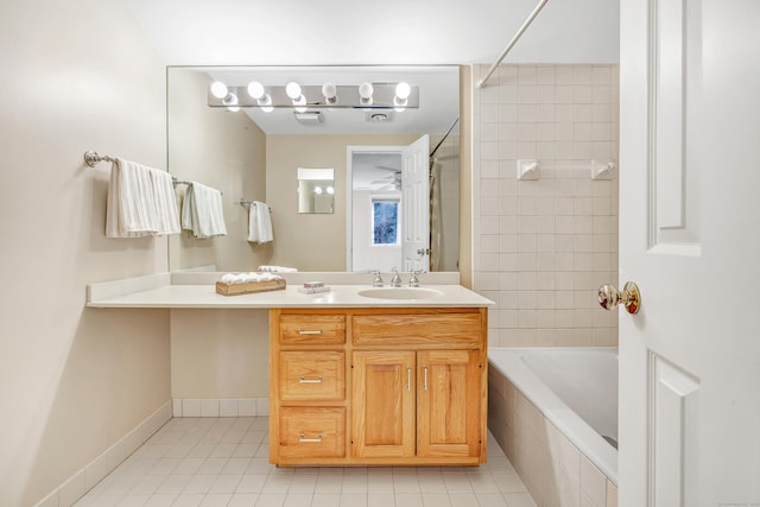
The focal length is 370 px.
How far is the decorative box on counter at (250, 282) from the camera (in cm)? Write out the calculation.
Edge pixels: (215, 285), (286, 281)
True span ≈ 37.2 cm
Apparent span = √((286 - 215)² + (285 - 281)²) = 71 px
Distance from the camera = focal length · true span / apparent span = 370 · 37.2 / 71 = 193.9 cm
